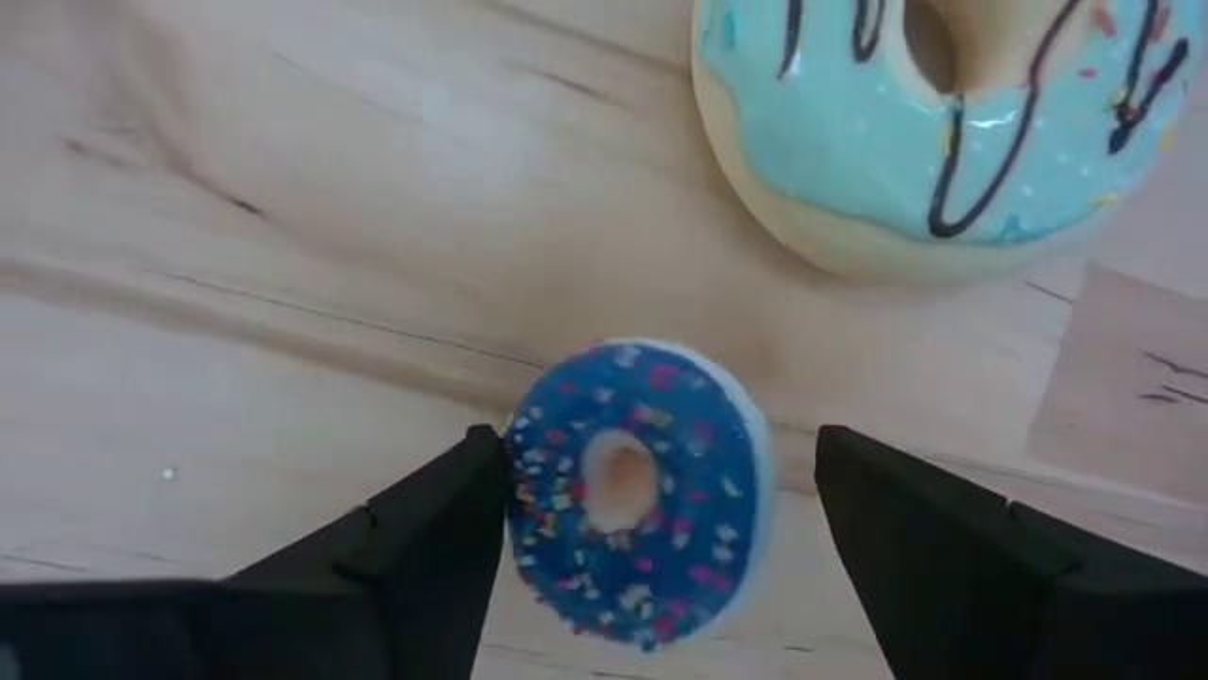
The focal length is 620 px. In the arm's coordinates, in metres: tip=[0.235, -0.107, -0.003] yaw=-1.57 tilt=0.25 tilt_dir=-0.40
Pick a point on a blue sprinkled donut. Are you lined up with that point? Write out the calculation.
Blue sprinkled donut: at (638, 582)
Spot straight below the gripper: (665, 451)
Error right in the image ≈ -0.007 m
Error up in the image ≈ -0.015 m
Image right, in the arm's axes = (cos(yaw), sin(yaw)) = (cos(-1.57), sin(-1.57)) = (0.001, -1.000)
Image up, in the arm's axes = (-sin(yaw), cos(yaw)) = (1.000, 0.001)
Move = error right × image right + error up × image up = -0.007 × (0.001, -1.000) + (-0.015) × (1.000, 0.001) = (-0.015, 0.007) m
Goal = tip + move = (0.235, -0.107) + (-0.015, 0.007) = (0.220, -0.100) m
Distance to move = √((-0.015)² + 0.007²) = 0.017 m
Lined up (within 0.02 m)? 0.017 < 0.02, so yes
